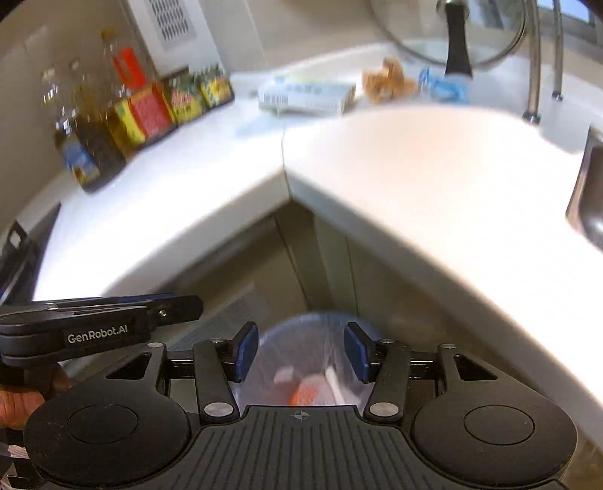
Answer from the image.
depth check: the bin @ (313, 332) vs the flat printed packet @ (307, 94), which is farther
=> the bin
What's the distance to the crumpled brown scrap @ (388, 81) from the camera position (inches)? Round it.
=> 13 in
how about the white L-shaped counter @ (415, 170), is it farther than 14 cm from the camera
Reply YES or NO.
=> YES
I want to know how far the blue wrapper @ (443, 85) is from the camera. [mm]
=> 303 mm
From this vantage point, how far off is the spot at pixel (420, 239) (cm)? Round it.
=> 17 cm
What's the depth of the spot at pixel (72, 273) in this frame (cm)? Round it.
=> 27 cm
